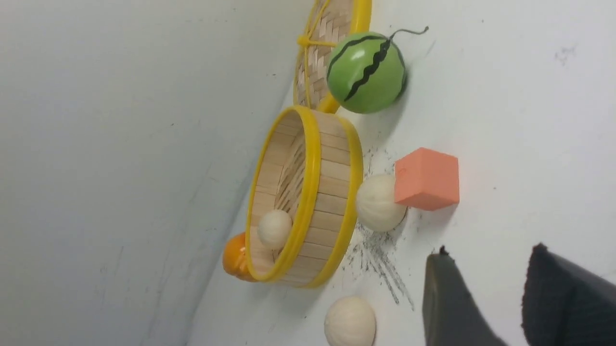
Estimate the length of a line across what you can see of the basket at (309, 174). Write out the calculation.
Real size ≈ 20.6 cm
Edges: (291, 285), (318, 111)
Apparent size = sqrt((318 - 291)^2 + (285 - 111)^2) = 176 px
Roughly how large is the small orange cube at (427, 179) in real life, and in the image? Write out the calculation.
Real size ≈ 4.7 cm
Edges: (395, 179), (458, 179)
Apparent size = 458 - 395 = 63 px
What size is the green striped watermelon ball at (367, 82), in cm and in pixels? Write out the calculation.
Real size ≈ 7.4 cm
Edges: (354, 34), (376, 111)
Apparent size = sqrt((376 - 354)^2 + (111 - 34)^2) = 80 px
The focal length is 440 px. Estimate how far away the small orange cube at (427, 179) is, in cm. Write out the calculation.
Distance = focal length * real size / apparent size = 440 * 4.7 / 63 = 32.8 cm
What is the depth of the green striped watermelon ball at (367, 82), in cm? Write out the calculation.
Distance = focal length * real size / apparent size = 440 * 7.4 / 80 = 40.7 cm
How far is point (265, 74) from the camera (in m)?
0.785
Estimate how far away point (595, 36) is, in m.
0.246
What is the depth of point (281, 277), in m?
0.500
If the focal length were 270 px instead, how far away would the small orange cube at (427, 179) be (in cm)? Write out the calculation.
Distance = focal length * real size / apparent size = 270 * 4.7 / 63 = 20.1 cm
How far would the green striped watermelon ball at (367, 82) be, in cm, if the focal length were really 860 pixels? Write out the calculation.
Distance = focal length * real size / apparent size = 860 * 7.4 / 80 = 79.5 cm
